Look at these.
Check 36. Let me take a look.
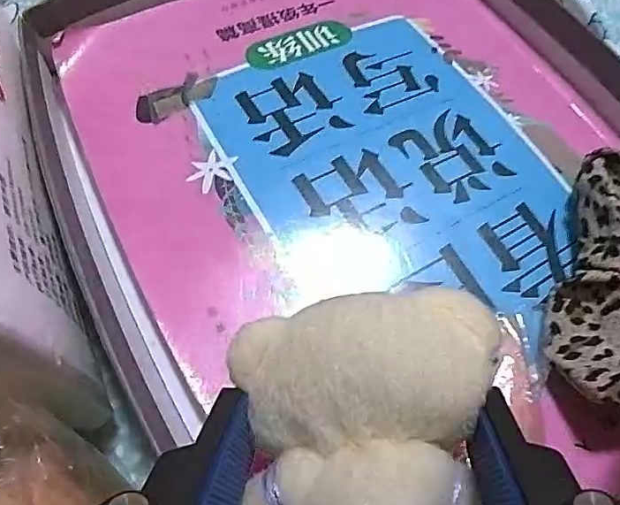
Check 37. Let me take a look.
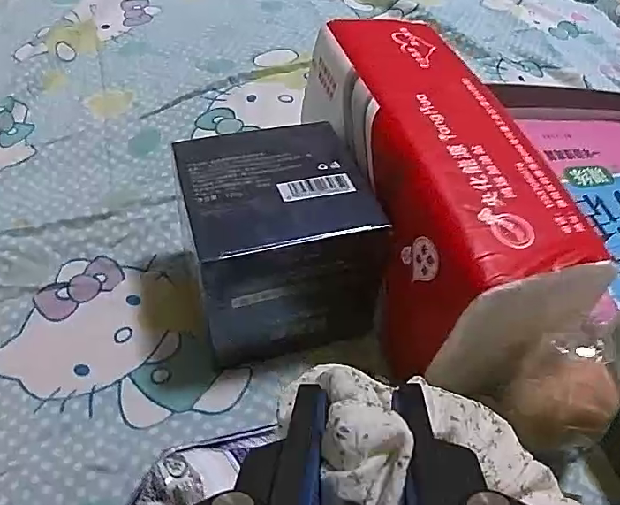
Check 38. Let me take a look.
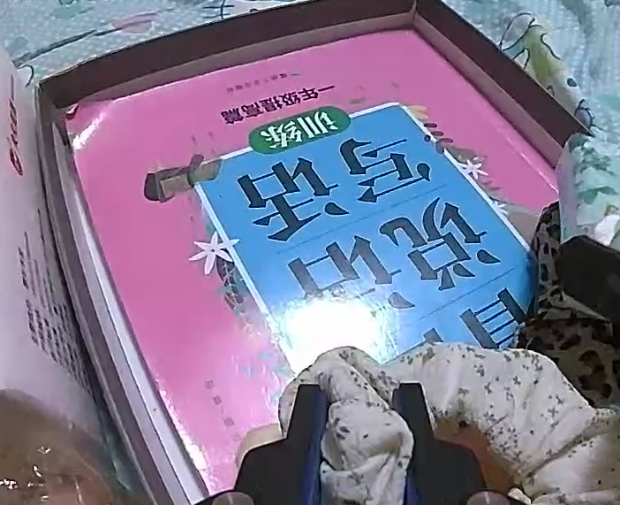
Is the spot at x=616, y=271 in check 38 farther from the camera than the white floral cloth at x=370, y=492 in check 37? Yep
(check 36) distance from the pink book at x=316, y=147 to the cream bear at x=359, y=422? ~12.4 cm
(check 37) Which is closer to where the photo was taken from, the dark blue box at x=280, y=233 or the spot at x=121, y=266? The dark blue box at x=280, y=233
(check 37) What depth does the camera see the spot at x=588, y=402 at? ~18.9 cm
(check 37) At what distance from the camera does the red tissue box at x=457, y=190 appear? ~19.0 cm
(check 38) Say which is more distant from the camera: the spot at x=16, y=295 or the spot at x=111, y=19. The spot at x=111, y=19
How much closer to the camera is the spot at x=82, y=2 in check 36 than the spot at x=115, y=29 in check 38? 10.0 cm
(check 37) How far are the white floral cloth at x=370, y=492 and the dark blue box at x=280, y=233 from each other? ~11.7 cm
